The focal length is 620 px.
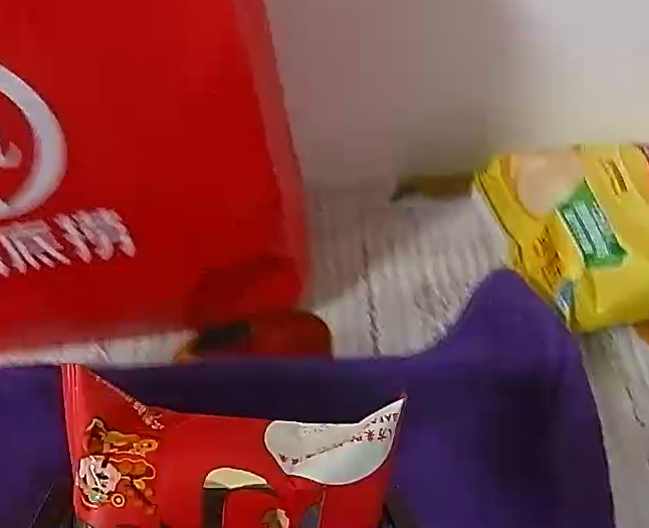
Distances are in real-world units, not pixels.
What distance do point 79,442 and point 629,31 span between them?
0.360m

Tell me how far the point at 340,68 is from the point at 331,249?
4.08 inches

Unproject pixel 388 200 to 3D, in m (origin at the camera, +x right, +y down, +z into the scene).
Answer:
(0.040, -0.039, 0.380)

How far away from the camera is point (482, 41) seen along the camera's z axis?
325 mm

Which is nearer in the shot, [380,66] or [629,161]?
[629,161]

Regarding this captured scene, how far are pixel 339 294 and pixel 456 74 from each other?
0.144 meters

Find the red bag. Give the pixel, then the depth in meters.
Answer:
(13, 78), 0.184 meters

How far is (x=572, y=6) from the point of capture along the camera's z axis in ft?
1.009

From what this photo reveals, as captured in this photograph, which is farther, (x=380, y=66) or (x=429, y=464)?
(x=380, y=66)

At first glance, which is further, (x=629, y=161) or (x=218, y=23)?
(x=629, y=161)

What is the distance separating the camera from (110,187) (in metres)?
0.230

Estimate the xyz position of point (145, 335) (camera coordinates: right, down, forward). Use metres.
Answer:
(-0.095, 0.037, 0.318)

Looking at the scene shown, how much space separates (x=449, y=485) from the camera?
24.4 cm

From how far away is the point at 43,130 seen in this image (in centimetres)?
20.3

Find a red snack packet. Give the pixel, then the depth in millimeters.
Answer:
(230,525), 88 millimeters

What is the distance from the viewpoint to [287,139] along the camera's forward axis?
33.1 centimetres

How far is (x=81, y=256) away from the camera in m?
0.259

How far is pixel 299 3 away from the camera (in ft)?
0.997

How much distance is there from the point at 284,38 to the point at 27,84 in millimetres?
164
